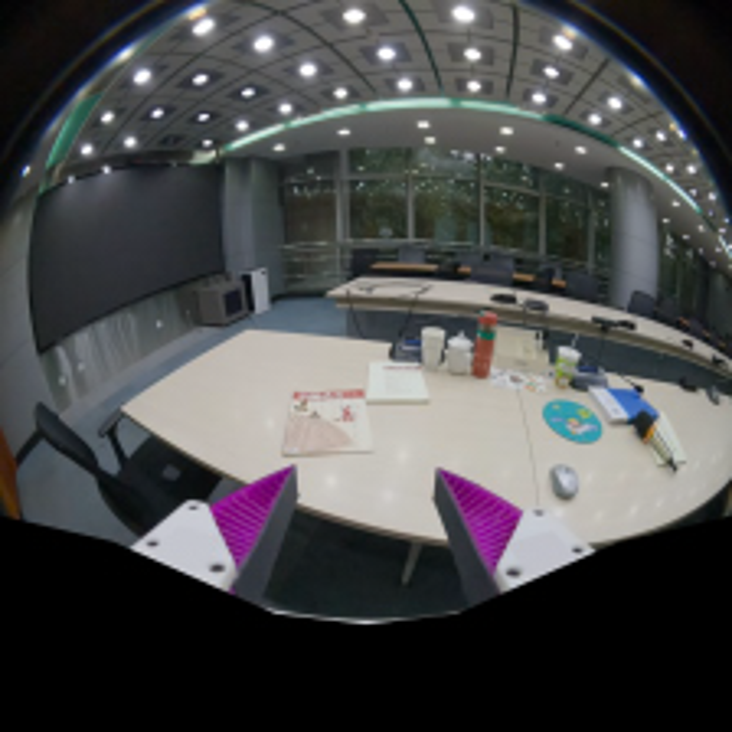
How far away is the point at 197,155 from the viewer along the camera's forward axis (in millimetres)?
3064

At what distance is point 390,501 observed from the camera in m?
0.512

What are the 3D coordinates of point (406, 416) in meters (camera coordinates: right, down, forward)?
(0.110, 0.140, 0.767)

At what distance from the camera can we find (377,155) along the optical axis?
437.0cm

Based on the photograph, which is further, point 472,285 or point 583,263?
point 583,263

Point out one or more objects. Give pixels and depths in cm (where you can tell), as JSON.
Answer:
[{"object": "round teal mat", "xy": [573, 419], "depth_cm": 68.3}, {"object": "white cup", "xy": [432, 344], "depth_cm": 95.4}, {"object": "pen", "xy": [658, 439]}, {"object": "small grey mouse", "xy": [563, 482], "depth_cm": 45.8}, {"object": "dark chair", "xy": [129, 498]}, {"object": "red bottle", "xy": [482, 341], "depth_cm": 89.7}]

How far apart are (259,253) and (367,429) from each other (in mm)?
4963

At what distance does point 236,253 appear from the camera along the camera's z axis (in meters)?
4.436

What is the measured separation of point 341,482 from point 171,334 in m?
4.357

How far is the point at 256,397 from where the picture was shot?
872 mm

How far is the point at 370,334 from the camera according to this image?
2.930m

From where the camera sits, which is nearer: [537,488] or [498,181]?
[537,488]

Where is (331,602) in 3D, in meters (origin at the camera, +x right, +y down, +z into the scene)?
(-0.140, 0.953, 0.831)

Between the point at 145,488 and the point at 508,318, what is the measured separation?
2351mm

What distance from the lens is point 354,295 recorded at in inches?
86.48

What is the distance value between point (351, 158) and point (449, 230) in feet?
7.858

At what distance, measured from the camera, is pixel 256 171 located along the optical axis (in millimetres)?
4057

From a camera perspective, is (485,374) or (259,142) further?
(259,142)
